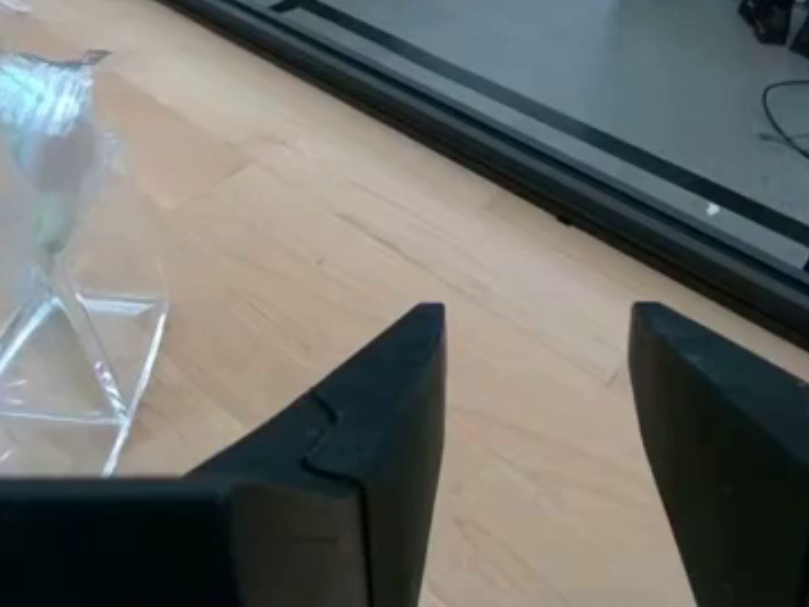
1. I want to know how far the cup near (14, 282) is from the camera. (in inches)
11.3
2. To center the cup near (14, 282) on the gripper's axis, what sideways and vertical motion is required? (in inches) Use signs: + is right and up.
[-7.5, -2.9]
